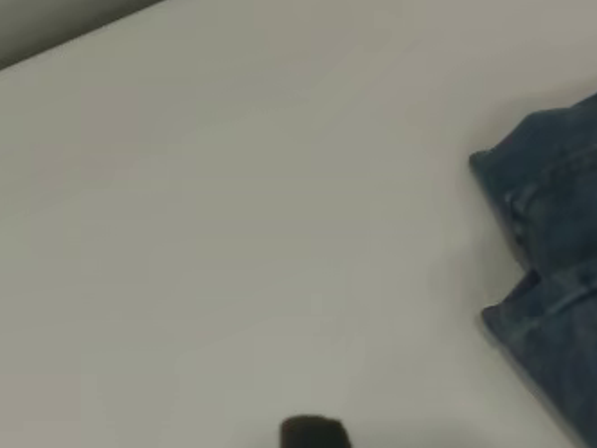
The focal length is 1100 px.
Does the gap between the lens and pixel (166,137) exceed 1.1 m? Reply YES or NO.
NO.
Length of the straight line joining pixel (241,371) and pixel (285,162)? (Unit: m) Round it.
Around 0.09 m.
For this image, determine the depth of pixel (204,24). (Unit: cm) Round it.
Around 48 cm.
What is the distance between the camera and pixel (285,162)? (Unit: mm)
Around 436 mm.
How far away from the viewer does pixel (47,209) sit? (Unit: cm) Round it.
Around 45 cm.
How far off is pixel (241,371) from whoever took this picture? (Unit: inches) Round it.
Around 16 in.
